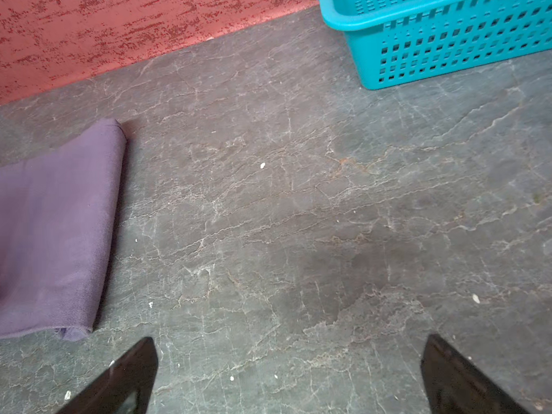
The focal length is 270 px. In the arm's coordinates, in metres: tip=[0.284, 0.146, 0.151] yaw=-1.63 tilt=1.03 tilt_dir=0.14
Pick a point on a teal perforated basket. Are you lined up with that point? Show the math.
Teal perforated basket: at (428, 21)
Where the gripper would land if lowered straight down: (341, 366)
Offset right in the image ~ 0.110 m
Offset up in the image ~ 0.245 m
Image right, in the arm's axes = (cos(yaw), sin(yaw)) = (cos(-1.63), sin(-1.63)) = (-0.059, -0.998)
Image up, in the arm's axes = (-sin(yaw), cos(yaw)) = (0.998, -0.059)
Move = offset right * image right + offset up * image up = 0.110 * (-0.059, -0.998) + 0.245 * (0.998, -0.059) = (0.238, -0.124) m
Target = tip + move = (0.284, 0.146) + (0.238, -0.124) = (0.522, 0.022) m
Distance to move = sqrt(0.238**2 + (-0.124)**2) = 0.268 m
Lined up (within 0.02 m)? 0.268 >= 0.02, so no
